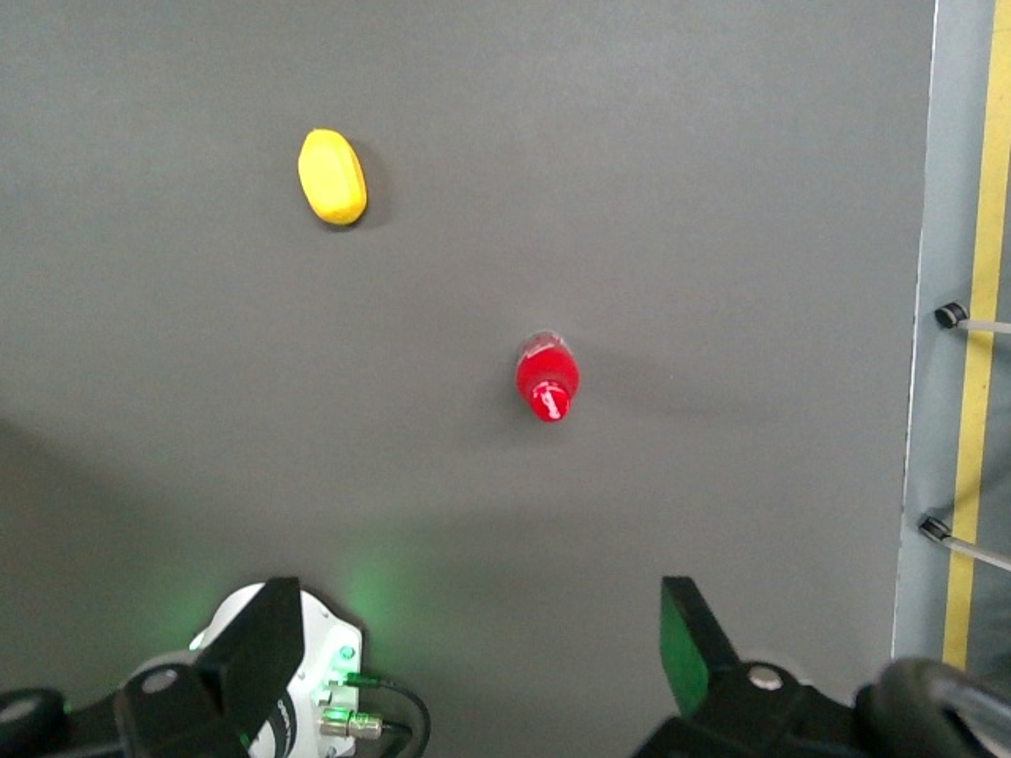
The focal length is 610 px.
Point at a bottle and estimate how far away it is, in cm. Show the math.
Position in the image: (545, 370)
Opposite edges: (517, 377), (578, 377)
Span in pixels = 578 - 517 = 61 px
True span ≈ 4.8 cm
Depth = focal length * true span / span in pixels = 610 * 4.8 / 61 = 48.0 cm
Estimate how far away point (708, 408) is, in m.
0.606
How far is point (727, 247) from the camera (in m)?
0.573
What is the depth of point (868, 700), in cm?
8.9
